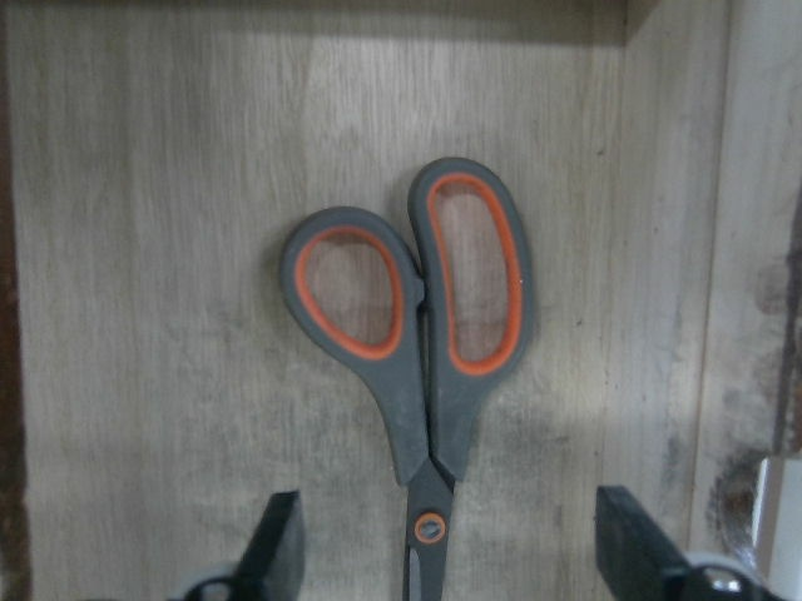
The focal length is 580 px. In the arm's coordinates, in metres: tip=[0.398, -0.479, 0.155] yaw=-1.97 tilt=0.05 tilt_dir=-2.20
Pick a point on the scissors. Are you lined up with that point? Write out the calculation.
Scissors: at (430, 418)
Going straight down, the gripper lands at: (436, 471)
Error right in the image ≈ -0.002 m
Error up in the image ≈ 0.018 m
Image right, in the arm's axes = (cos(yaw), sin(yaw)) = (cos(-1.97), sin(-1.97)) = (-0.389, -0.921)
Image up, in the arm's axes = (-sin(yaw), cos(yaw)) = (0.921, -0.389)
Move = error right · image right + error up · image up = -0.002 · (-0.389, -0.921) + 0.018 · (0.921, -0.389) = (0.017, -0.005) m
Goal = tip + move = (0.398, -0.479) + (0.017, -0.005) = (0.415, -0.484) m
Length of the move = √(0.017² + (-0.005)²) = 0.018 m
Lined up (within 0.02 m)? 0.018 < 0.02, so yes
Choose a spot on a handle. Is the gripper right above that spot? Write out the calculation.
Handle: at (460, 381)
Going straight down, the gripper lands at: (436, 471)
Error right in the image ≈ 0.008 m
Error up in the image ≈ 0.030 m
Image right, in the arm's axes = (cos(yaw), sin(yaw)) = (cos(-1.97), sin(-1.97)) = (-0.389, -0.921)
Image up, in the arm's axes = (-sin(yaw), cos(yaw)) = (0.921, -0.389)
Move = error right · image right + error up · image up = 0.008 · (-0.389, -0.921) + 0.030 · (0.921, -0.389) = (0.025, -0.019) m
Goal = tip + move = (0.398, -0.479) + (0.025, -0.019) = (0.423, -0.498) m
Length of the move = √(0.025² + (-0.019)²) = 0.031 m
Lined up (within 0.02 m)? 0.031 ≥ 0.02, so no
